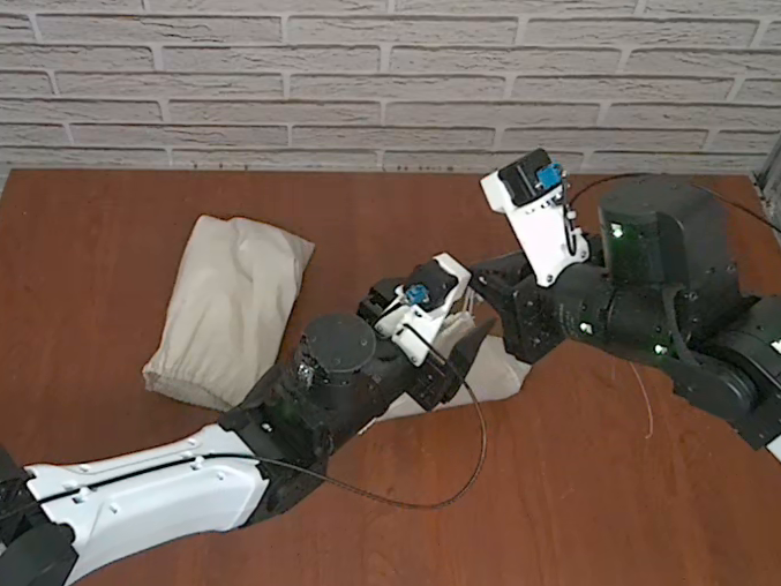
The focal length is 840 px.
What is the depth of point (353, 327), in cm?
63.2
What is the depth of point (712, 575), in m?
0.870
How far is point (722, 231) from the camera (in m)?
0.501
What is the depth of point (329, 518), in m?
0.906
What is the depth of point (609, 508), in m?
0.920
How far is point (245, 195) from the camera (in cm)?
122.0
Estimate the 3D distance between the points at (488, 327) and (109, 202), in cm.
66.2
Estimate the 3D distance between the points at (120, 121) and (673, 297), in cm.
89.6
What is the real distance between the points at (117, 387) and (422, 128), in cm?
55.7
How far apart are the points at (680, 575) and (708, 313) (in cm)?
48.6
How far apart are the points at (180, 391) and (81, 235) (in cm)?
31.0
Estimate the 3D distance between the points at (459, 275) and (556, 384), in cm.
39.8
